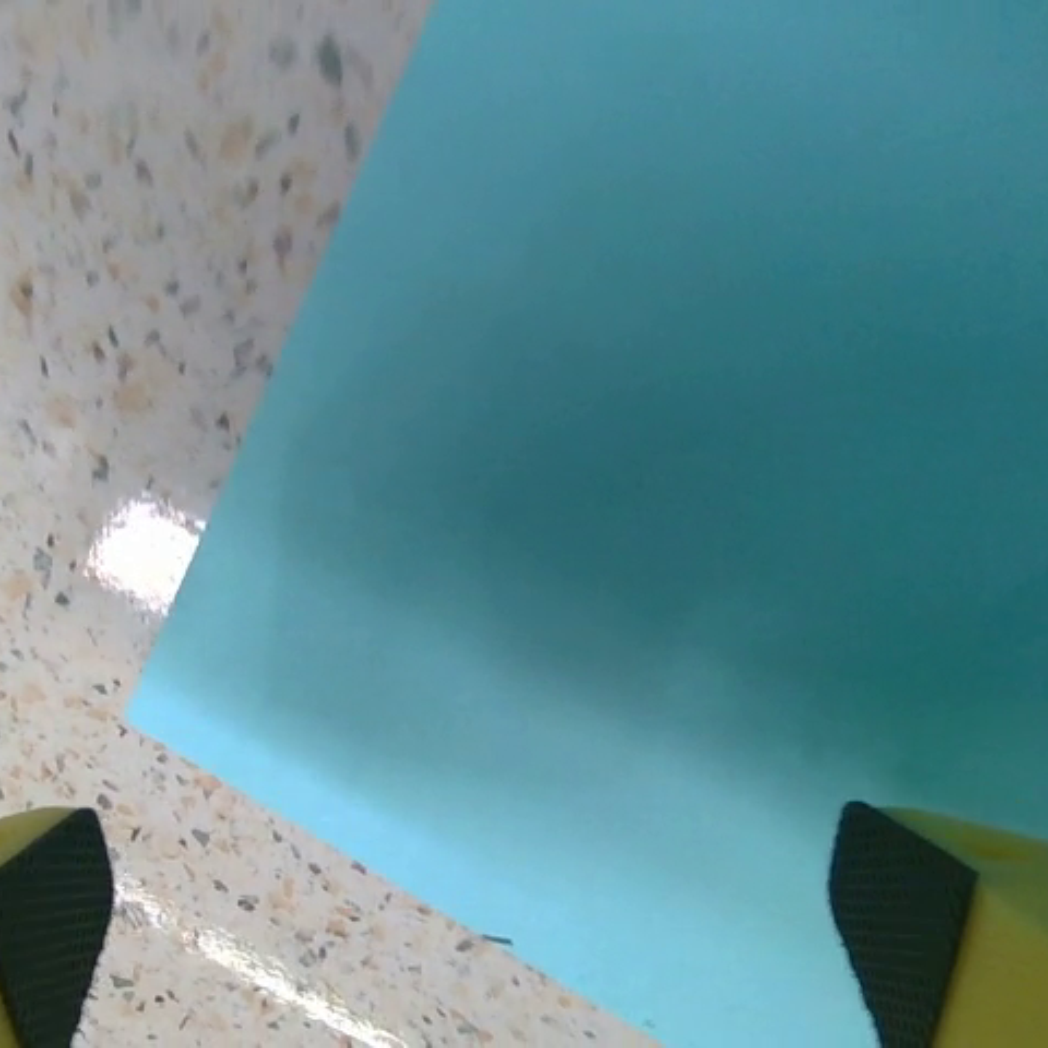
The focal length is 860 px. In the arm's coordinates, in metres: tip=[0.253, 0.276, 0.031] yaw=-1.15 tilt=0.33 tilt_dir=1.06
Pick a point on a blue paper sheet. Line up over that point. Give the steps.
Blue paper sheet: pixel (686, 501)
Where the gripper would land: (505, 757)
Offset right in the image ≈ 0.022 m
Offset up in the image ≈ 0.035 m
Image right, in the arm's axes = (cos(yaw), sin(yaw)) = (cos(-1.15), sin(-1.15)) = (0.408, -0.913)
Image up, in the arm's axes = (-sin(yaw), cos(yaw)) = (0.913, 0.408)
Move = offset right × image right + offset up × image up = 0.022 × (0.408, -0.913) + 0.035 × (0.913, 0.408) = (0.041, -0.006) m
Target = tip + move = (0.253, 0.276) + (0.041, -0.006) = (0.294, 0.270) m
Distance to move = √(0.041² + (-0.006)²) = 0.041 m
Already lined up (within 0.02 m)? 0.041 ≥ 0.02, so no
